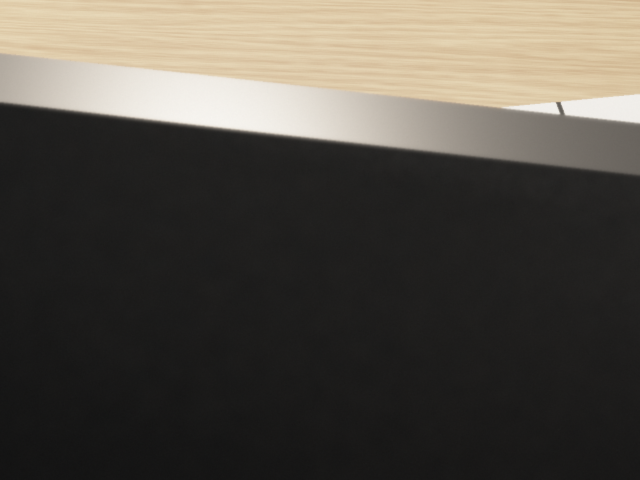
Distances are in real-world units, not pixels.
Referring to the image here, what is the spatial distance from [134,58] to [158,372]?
0.233m

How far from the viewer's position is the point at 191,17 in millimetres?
405

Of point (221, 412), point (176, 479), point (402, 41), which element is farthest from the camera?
point (402, 41)

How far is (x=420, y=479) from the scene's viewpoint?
193 millimetres

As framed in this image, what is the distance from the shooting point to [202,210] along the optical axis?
5.66 inches

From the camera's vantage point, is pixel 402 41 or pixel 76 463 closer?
pixel 76 463

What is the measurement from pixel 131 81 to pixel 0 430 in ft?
0.321

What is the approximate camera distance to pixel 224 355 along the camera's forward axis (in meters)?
0.172

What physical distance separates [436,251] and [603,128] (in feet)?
0.088

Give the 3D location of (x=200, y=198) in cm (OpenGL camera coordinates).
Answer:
(-1.6, 0.5, -14.2)

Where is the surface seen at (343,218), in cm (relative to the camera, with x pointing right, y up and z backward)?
(0.3, 0.3, -14.0)

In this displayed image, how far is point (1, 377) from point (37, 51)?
0.229m

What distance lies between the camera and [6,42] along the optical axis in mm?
398

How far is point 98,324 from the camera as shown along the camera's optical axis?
0.171 meters

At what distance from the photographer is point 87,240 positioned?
154 millimetres

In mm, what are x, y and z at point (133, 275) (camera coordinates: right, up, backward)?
(-27, -5, -158)

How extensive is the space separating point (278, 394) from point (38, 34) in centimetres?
26.3

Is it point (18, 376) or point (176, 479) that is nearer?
point (18, 376)

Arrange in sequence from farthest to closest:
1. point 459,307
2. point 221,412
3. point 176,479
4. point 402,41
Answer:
point 402,41 → point 176,479 → point 221,412 → point 459,307

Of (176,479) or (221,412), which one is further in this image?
(176,479)

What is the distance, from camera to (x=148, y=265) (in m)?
0.156

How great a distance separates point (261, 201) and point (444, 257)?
2.5cm

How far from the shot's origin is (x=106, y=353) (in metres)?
0.177
